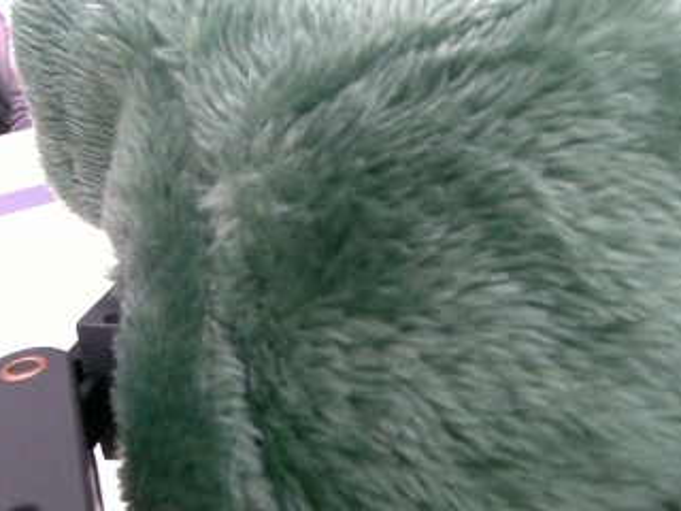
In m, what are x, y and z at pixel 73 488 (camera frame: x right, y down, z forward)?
(-0.032, 0.028, 0.055)

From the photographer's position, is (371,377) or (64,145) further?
(64,145)

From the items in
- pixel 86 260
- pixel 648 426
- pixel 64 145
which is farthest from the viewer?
pixel 86 260

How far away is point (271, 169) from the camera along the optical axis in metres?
0.056

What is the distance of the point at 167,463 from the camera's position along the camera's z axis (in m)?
0.058

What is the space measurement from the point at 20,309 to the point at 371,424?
0.297 metres

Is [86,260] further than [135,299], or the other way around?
[86,260]

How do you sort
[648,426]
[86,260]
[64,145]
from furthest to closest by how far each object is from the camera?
[86,260] → [64,145] → [648,426]

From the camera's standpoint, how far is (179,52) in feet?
0.196

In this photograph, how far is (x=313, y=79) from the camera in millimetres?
55

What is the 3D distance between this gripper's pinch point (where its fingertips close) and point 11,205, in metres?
0.323

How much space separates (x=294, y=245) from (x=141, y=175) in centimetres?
2.5

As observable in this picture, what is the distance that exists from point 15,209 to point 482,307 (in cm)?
36.5

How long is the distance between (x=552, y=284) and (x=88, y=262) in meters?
0.302

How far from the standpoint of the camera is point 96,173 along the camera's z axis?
8.0 cm

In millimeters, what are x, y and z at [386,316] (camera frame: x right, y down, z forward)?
(5, 7, 54)

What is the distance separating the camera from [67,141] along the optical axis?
0.080 m

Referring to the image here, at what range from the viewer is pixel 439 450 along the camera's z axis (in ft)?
0.166

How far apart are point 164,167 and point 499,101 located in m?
0.042

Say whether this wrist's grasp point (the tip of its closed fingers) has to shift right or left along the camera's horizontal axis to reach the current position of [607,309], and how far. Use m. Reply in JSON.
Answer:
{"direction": "right", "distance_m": 0.022}

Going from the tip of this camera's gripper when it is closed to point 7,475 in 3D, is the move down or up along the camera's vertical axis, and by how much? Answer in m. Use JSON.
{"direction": "down", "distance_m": 0.020}

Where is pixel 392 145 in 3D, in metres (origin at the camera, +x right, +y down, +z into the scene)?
(0.006, -0.013, 0.053)

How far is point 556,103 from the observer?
0.165 feet

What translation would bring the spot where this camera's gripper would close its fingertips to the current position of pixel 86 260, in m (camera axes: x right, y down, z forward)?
(-0.170, -0.004, 0.178)

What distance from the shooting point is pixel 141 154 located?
63 millimetres
